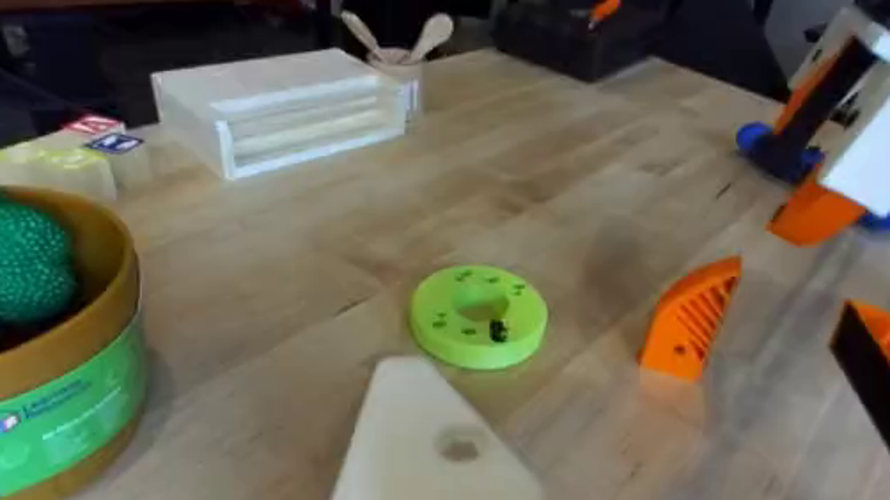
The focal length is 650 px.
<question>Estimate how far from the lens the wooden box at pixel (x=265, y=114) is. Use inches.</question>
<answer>21.1 in.</answer>
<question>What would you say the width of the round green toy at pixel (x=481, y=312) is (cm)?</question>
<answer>8.6 cm.</answer>
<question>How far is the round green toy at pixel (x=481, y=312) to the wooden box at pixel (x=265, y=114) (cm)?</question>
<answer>27.0 cm.</answer>
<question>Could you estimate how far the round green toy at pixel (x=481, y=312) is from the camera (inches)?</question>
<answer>17.0 in.</answer>
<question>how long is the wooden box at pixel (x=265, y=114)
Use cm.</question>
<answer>20.8 cm.</answer>
